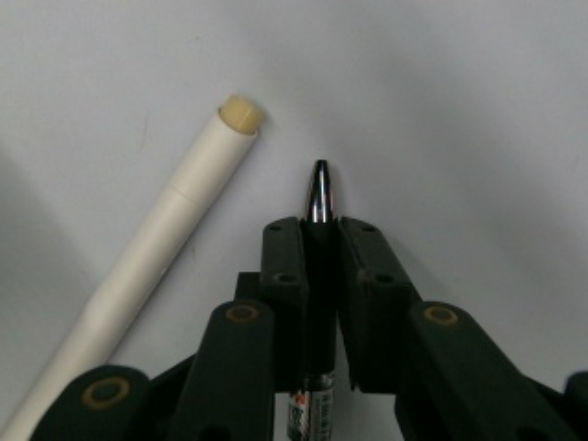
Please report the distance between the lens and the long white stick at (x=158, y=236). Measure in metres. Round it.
0.10 metres

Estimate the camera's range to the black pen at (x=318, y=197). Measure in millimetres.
103 millimetres

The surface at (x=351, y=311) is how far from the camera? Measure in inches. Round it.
3 inches

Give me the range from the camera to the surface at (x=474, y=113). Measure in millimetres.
113 millimetres

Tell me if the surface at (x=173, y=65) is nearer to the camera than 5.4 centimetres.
no

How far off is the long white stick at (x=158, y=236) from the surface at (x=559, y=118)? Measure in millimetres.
114 millimetres

